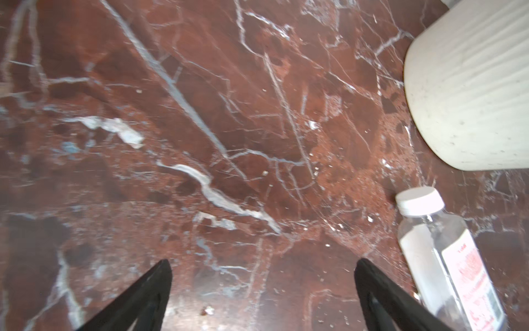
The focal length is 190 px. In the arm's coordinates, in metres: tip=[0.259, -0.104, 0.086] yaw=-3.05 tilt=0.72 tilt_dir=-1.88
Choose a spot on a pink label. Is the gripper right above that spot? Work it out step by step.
Pink label: pixel (446, 258)
Spot straight below the gripper: (233, 241)
Offset right in the picture: about 0.204 m
Offset up in the picture: about -0.020 m
Picture right, in the arm's axes = (cos(yaw), sin(yaw)) = (cos(-3.05), sin(-3.05)) = (-0.996, -0.091)
Picture up, in the arm's axes = (-sin(yaw), cos(yaw)) = (0.091, -0.996)
Move = offset right * picture right + offset up * picture up = 0.204 * (-0.996, -0.091) + (-0.020) * (0.091, -0.996) = (-0.205, 0.001) m
Target = tip + move = (0.259, -0.104) + (-0.205, 0.001) = (0.054, -0.103) m
Distance to move = sqrt((-0.205)^2 + 0.001^2) = 0.205 m
Lined up (within 0.02 m)? 0.205 >= 0.02, so no
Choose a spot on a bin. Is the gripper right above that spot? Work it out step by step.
Bin: pixel (469, 86)
Spot straight below the gripper: (233, 241)
Offset right in the picture: about 0.243 m
Offset up in the picture: about 0.147 m
Picture right, in the arm's axes = (cos(yaw), sin(yaw)) = (cos(-3.05), sin(-3.05)) = (-0.996, -0.091)
Picture up, in the arm's axes = (-sin(yaw), cos(yaw)) = (0.091, -0.996)
Move = offset right * picture right + offset up * picture up = 0.243 * (-0.996, -0.091) + 0.147 * (0.091, -0.996) = (-0.229, -0.169) m
Target = tip + move = (0.259, -0.104) + (-0.229, -0.169) = (0.030, -0.273) m
Distance to move = sqrt((-0.229)^2 + (-0.169)^2) = 0.285 m
Lined up (within 0.02 m)? 0.285 >= 0.02, so no
